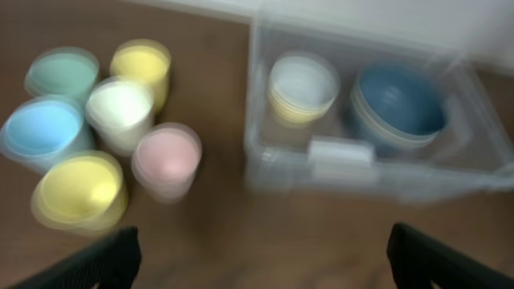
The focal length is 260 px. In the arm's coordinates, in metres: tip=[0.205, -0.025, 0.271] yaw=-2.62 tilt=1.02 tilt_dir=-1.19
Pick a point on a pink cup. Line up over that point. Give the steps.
Pink cup: pixel (166, 157)
Spot straight below the gripper: (207, 283)
Error right in the image ≈ -0.076 m
Error up in the image ≈ 0.158 m
Image right, in the arm's axes = (cos(yaw), sin(yaw)) = (cos(-2.62), sin(-2.62)) = (-0.867, -0.498)
Image up, in the arm's axes = (-sin(yaw), cos(yaw)) = (0.498, -0.867)
Move = error right · image right + error up · image up = -0.076 · (-0.867, -0.498) + 0.158 · (0.498, -0.867) = (0.145, -0.099) m
Target = tip + move = (0.205, -0.025) + (0.145, -0.099) = (0.350, -0.124) m
Length of the move = √(0.145² + (-0.099)²) = 0.176 m
Lined up before the move (within 0.02 m)? 0.176 ≥ 0.02, so no
